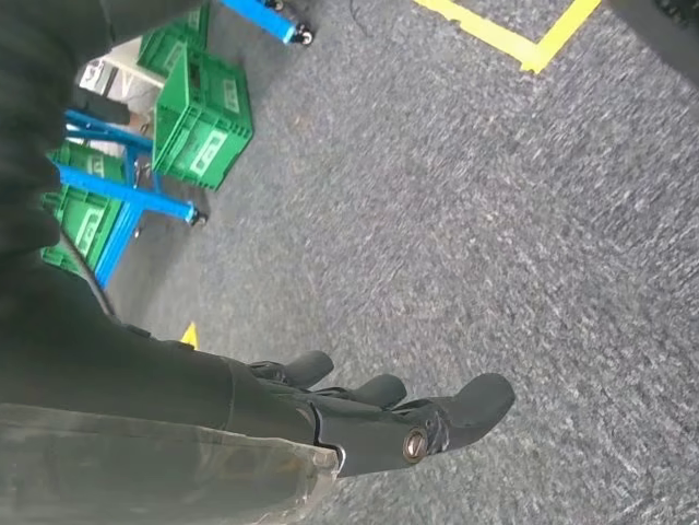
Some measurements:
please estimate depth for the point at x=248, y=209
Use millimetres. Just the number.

1473

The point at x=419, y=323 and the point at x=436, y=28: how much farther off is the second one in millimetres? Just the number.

162

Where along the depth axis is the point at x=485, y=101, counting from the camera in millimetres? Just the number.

809

